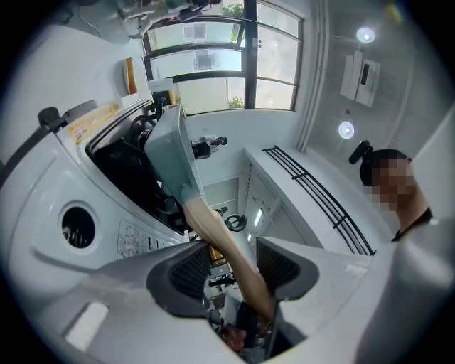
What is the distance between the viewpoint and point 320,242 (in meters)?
1.37

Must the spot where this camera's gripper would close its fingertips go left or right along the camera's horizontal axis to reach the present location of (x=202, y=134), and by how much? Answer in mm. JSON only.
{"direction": "left", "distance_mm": 766}

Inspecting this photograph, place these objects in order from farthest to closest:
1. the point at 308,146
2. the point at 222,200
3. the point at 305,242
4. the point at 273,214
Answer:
the point at 222,200, the point at 308,146, the point at 273,214, the point at 305,242

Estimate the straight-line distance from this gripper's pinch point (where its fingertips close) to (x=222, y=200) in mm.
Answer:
5197

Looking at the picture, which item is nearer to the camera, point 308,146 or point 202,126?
point 202,126

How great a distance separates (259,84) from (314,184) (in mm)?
3228

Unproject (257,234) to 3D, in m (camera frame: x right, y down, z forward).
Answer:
(1.309, 2.398, 4.568)

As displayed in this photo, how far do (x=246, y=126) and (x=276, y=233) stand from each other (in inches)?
138.60

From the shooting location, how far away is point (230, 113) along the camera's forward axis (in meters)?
2.67

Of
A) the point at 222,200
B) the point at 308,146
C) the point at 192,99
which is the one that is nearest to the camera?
the point at 192,99

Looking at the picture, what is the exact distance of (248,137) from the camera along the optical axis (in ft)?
10.82

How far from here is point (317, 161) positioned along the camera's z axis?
325.4cm

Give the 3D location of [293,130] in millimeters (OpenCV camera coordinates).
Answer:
(2485, -1991, 3530)

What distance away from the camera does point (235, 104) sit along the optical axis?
2.71 metres

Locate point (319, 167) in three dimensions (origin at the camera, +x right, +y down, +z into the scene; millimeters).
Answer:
(3080, -504, 3017)

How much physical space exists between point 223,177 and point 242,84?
10.463 feet

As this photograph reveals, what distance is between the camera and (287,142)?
383.6 cm

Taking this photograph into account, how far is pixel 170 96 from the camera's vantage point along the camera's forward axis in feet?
5.99

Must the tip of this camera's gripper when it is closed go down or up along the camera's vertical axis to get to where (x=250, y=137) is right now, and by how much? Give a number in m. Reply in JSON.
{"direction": "up", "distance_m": 1.529}

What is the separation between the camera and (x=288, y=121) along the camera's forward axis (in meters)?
3.23

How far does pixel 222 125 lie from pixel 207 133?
497 mm

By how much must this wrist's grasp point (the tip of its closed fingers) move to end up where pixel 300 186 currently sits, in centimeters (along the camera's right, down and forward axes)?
(172.7, 5.5, 223.3)

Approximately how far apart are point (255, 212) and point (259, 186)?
139.4 cm

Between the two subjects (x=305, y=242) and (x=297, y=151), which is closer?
(x=305, y=242)

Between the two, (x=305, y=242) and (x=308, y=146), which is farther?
(x=308, y=146)

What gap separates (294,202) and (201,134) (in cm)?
289.4

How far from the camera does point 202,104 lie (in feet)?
8.14
